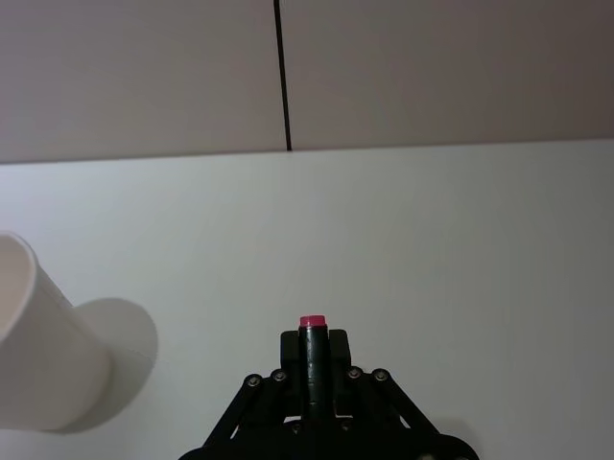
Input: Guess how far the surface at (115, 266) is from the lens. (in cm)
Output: 35.9
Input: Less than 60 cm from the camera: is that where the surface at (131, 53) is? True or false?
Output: True.
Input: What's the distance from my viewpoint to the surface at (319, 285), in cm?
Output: 35.2
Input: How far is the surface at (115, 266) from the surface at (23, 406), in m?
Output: 0.147
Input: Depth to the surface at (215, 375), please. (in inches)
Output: 12.2
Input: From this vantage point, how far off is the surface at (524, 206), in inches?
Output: 15.7
